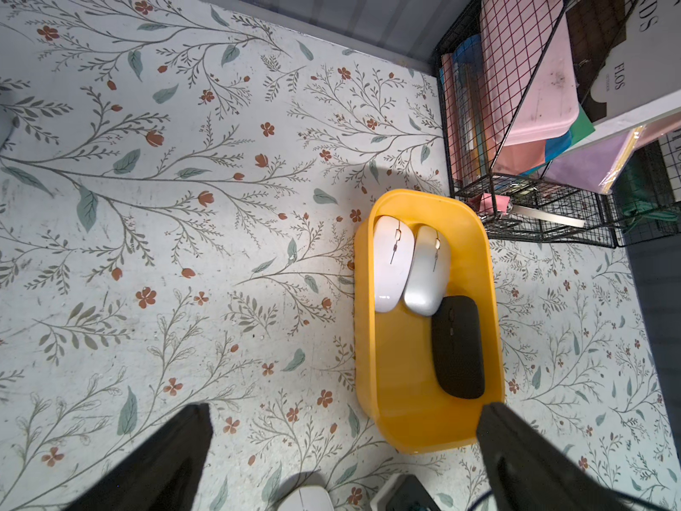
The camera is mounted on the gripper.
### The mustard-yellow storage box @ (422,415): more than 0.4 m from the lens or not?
no

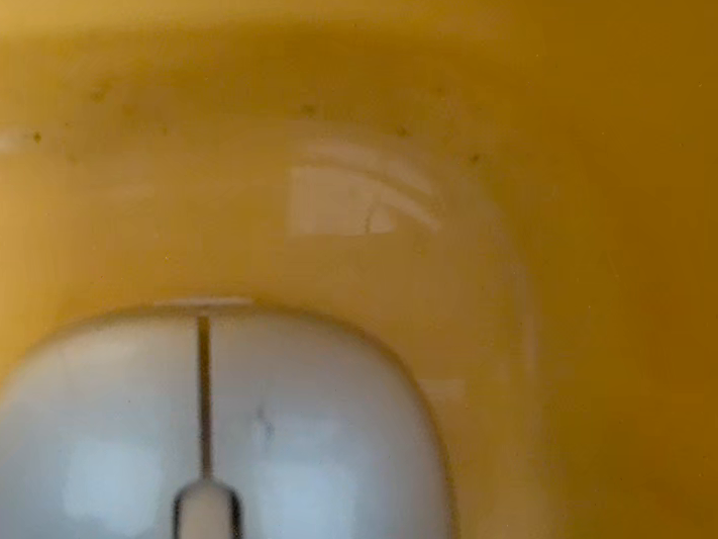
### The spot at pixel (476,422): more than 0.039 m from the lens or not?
yes

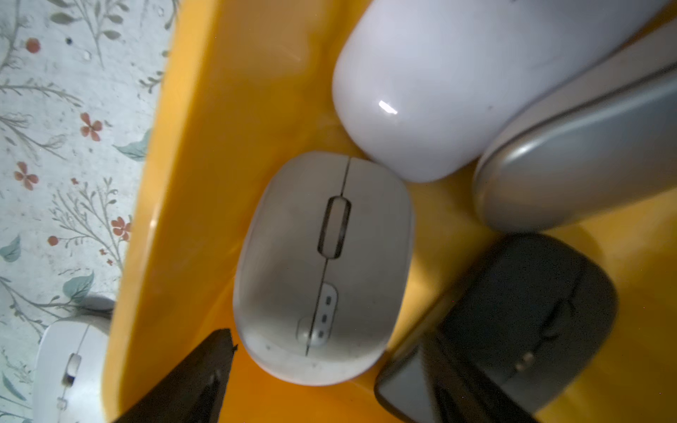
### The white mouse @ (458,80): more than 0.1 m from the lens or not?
no

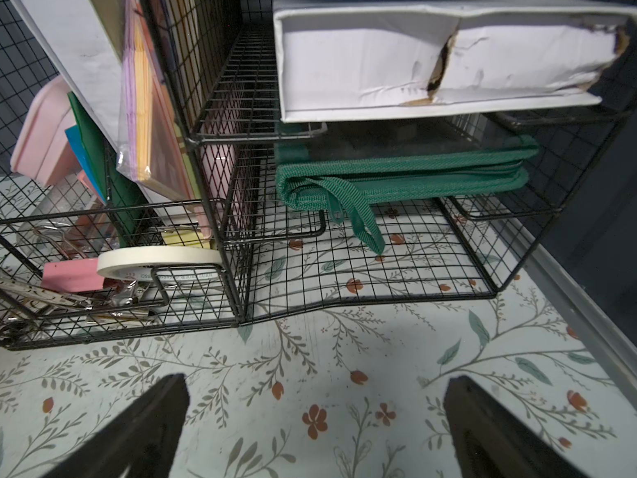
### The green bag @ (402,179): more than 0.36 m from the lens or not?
no

